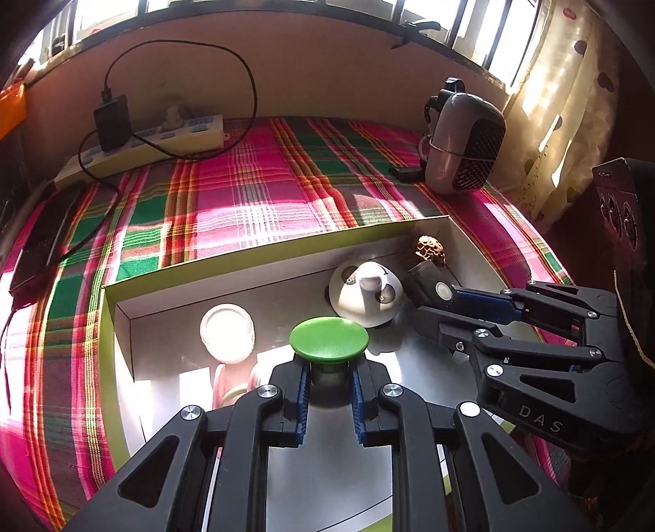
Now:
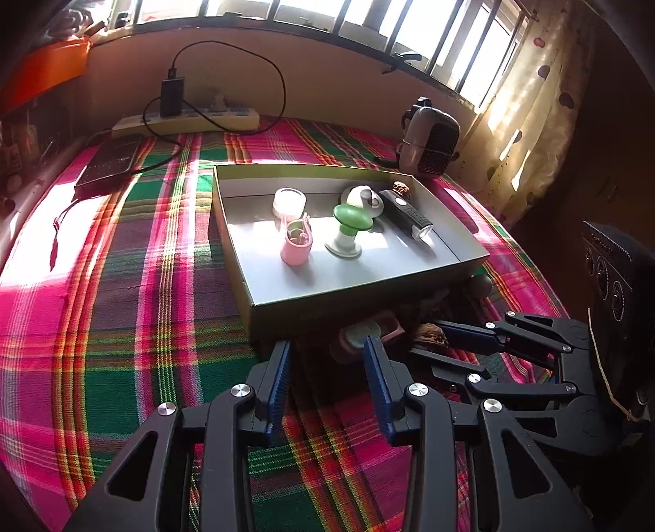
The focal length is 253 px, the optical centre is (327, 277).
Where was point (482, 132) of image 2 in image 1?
[516, 116]
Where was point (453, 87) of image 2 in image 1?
[480, 63]
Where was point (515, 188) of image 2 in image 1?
[555, 184]
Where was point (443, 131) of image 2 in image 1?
[488, 129]
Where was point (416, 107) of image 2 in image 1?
[446, 94]
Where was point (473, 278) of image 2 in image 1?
hidden
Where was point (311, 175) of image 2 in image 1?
[269, 260]
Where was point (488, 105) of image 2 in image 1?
[522, 85]
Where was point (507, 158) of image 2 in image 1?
[546, 149]
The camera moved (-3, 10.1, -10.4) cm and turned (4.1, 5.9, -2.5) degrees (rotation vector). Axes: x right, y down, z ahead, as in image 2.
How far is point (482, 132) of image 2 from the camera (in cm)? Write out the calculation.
Match in image 1: (516, 116)
Lens distortion: too large to triangulate
Depth by eye ≈ 61.4 cm
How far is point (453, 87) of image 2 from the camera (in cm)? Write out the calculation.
Match in image 1: (480, 63)
Lens distortion: too large to triangulate
Depth by eye ≈ 52.8 cm
